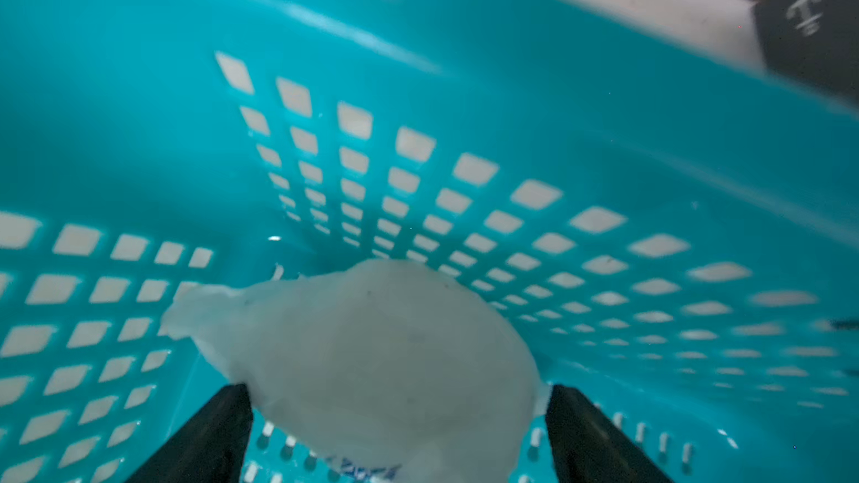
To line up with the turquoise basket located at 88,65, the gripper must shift left.
